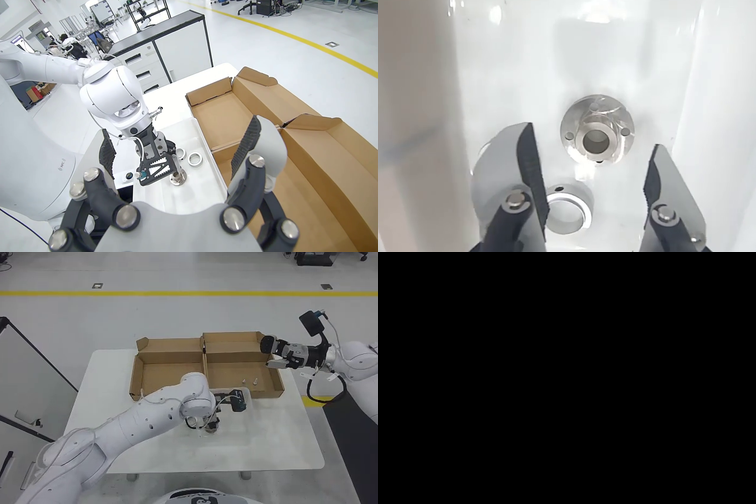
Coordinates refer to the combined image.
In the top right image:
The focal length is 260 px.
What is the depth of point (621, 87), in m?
0.188
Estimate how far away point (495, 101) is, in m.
0.198
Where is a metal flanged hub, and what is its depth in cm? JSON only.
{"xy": [597, 135], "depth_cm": 18.7}
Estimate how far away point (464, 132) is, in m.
0.207
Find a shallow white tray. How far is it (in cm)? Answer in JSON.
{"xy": [740, 25], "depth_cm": 16.7}
